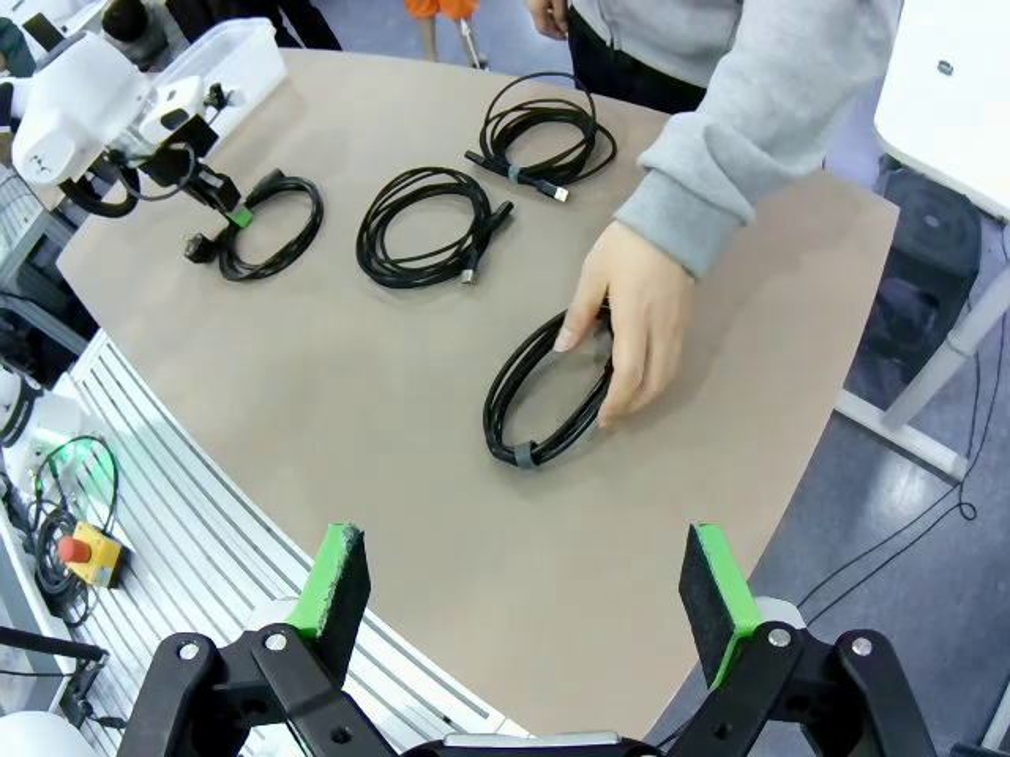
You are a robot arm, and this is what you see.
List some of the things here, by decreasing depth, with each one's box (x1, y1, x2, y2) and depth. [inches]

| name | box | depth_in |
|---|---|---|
| clear plastic bin | [153, 19, 287, 139] | 29.0 |
| white table | [58, 50, 896, 735] | 21.3 |

